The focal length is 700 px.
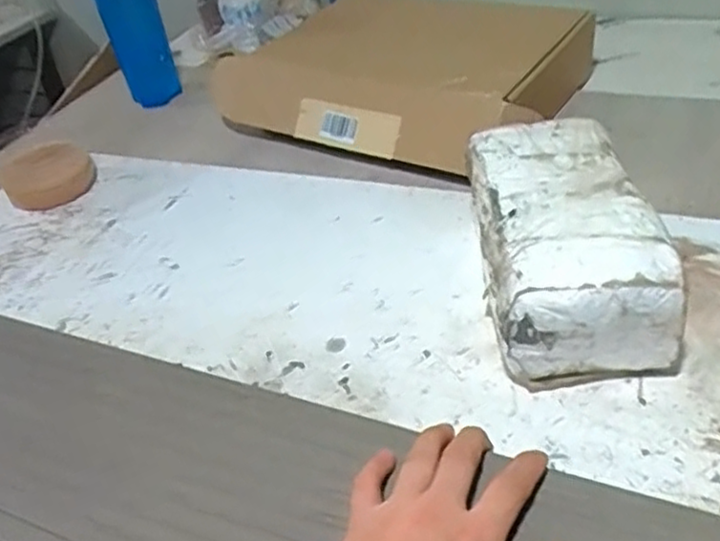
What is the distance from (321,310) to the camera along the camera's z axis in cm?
61.5

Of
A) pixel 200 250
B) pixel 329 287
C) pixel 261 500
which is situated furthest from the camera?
pixel 200 250

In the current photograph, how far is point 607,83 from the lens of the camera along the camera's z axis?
0.945 m

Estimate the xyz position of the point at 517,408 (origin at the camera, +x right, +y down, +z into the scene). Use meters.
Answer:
(0.113, 0.100, 0.506)

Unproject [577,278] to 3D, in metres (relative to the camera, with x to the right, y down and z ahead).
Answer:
(0.142, 0.005, 0.459)

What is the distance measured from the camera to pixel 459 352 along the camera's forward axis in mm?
559

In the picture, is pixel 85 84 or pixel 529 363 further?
pixel 85 84

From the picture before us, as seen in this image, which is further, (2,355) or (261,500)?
(2,355)

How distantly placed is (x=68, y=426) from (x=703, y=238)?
544mm

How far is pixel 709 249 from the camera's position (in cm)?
61.8

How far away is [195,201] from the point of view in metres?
0.796

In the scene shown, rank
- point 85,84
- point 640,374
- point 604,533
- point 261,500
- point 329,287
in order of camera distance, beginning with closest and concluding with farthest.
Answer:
point 604,533, point 261,500, point 640,374, point 329,287, point 85,84

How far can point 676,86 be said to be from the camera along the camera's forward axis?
955 mm

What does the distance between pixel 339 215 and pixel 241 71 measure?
314 mm

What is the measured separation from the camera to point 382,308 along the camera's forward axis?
1.997ft

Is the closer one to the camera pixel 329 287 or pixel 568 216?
pixel 568 216

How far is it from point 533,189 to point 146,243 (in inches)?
16.59

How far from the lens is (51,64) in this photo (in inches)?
50.21

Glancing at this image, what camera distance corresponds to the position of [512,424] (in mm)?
495

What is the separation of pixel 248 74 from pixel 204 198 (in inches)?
8.08

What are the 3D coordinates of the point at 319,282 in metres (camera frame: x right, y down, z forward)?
(-0.037, 0.011, 0.647)

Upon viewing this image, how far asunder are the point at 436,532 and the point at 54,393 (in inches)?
11.52

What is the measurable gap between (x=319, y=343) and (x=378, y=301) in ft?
0.227
